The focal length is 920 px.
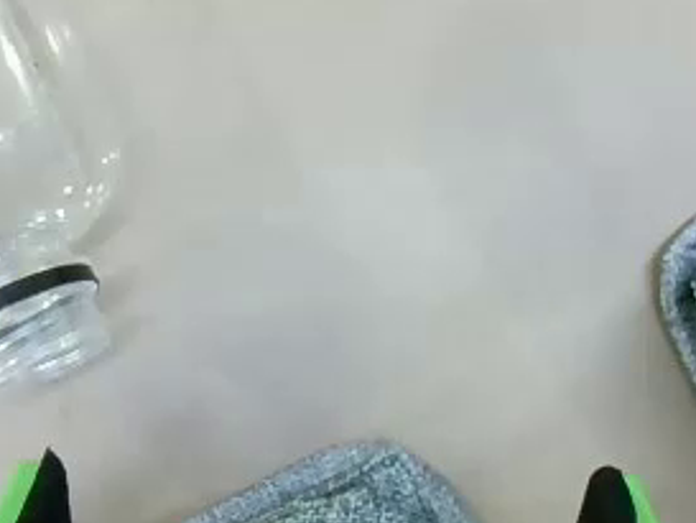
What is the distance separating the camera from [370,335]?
0.242m

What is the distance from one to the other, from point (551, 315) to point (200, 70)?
0.117 meters

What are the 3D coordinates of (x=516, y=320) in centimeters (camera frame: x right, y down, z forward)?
(4.4, 1.5, 24.0)

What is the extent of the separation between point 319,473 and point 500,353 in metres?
0.057

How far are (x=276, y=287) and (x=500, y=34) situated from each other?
0.092 metres

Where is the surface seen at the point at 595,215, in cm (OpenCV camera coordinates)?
(6.6, -1.2, 24.1)

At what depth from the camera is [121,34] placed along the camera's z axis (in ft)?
0.832

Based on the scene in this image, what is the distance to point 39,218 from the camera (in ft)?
0.801

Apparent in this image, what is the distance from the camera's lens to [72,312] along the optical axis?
0.233m

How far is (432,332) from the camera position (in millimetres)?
241

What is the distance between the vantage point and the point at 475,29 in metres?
0.248

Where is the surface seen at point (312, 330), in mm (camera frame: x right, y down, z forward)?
(-9, 18, 243)

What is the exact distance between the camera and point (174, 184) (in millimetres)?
249

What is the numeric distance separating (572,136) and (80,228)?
13.7 centimetres

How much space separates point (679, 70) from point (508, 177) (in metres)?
0.058

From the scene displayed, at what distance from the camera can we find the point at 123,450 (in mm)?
243

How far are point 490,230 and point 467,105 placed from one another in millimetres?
34

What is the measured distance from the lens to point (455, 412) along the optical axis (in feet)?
0.785
